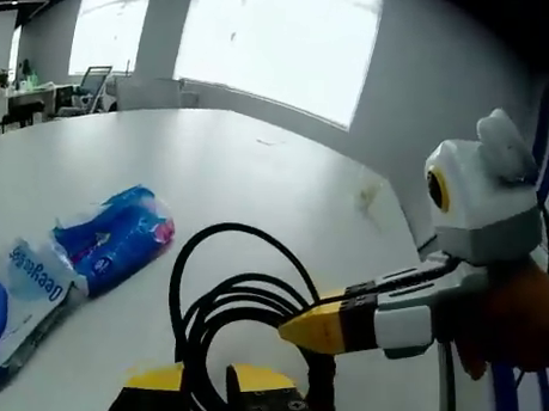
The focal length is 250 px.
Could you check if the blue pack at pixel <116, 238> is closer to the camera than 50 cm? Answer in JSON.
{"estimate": true}
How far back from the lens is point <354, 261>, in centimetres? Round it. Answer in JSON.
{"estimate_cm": 36}
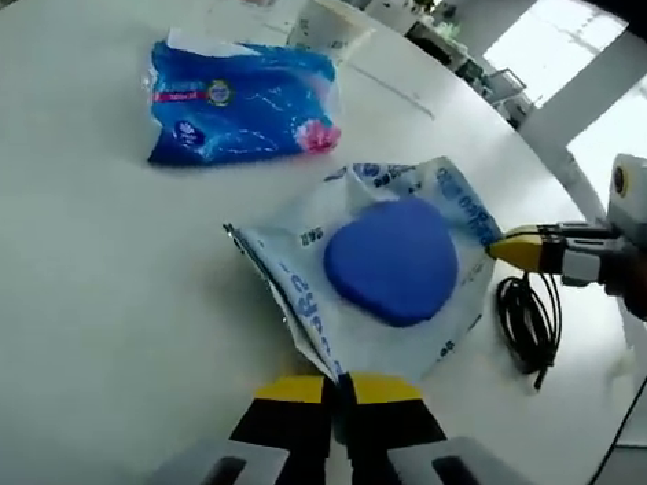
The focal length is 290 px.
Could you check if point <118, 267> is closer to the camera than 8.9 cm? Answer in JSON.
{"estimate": false}
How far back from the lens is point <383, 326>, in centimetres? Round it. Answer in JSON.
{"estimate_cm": 15}
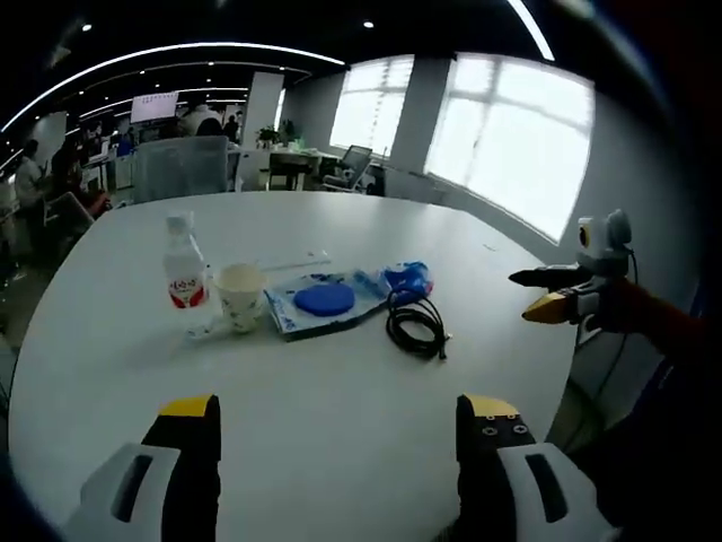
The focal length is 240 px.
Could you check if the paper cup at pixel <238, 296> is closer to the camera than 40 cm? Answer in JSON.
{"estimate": true}
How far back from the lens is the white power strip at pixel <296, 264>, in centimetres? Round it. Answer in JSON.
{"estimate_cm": 48}
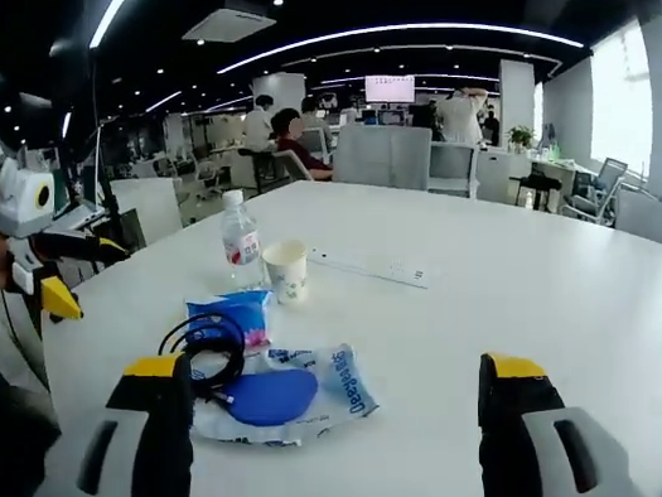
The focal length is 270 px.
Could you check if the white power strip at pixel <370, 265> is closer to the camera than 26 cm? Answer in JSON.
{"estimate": false}
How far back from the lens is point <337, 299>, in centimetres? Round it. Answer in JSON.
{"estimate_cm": 44}
